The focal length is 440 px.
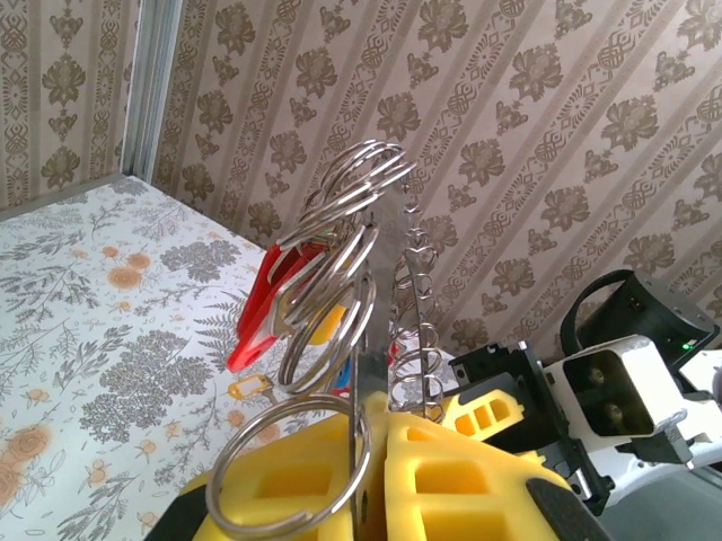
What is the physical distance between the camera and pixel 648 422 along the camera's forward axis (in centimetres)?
19.5

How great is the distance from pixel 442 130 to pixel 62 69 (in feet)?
1.742

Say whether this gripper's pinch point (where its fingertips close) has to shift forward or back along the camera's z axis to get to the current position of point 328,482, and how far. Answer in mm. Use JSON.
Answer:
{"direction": "back", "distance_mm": 27}

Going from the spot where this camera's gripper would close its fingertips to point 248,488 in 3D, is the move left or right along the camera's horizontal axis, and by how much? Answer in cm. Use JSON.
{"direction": "left", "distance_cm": 1.9}

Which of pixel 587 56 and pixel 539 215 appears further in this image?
pixel 539 215

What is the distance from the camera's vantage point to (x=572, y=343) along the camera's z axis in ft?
1.011

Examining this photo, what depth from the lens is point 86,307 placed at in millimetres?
524

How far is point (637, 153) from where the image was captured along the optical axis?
590 millimetres

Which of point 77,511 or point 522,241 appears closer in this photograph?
point 77,511

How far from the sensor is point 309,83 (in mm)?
671

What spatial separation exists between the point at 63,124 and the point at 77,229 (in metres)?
0.160

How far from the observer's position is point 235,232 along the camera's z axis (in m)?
0.833

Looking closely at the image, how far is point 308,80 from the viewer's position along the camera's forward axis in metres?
0.668

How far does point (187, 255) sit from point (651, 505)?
78.7 centimetres

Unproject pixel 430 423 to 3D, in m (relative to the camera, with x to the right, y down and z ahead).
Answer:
(0.012, 0.029, 0.083)

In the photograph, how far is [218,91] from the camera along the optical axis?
71.8cm

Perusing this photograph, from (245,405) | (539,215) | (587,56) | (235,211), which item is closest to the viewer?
(245,405)

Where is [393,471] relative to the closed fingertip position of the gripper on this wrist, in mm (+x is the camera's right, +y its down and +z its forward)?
(2, -4, -28)

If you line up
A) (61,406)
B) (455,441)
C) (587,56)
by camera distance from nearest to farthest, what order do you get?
(455,441) < (61,406) < (587,56)

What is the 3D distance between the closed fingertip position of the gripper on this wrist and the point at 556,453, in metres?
0.185

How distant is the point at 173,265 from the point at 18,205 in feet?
0.770

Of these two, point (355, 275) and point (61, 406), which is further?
point (61, 406)

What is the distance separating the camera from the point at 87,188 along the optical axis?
703mm

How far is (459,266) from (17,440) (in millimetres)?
602

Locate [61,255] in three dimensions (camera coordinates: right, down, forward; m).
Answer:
(-0.397, -0.021, 0.570)

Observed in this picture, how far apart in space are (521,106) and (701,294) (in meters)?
0.390

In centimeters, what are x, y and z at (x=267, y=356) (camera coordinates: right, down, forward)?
(-12.8, 11.3, 58.0)
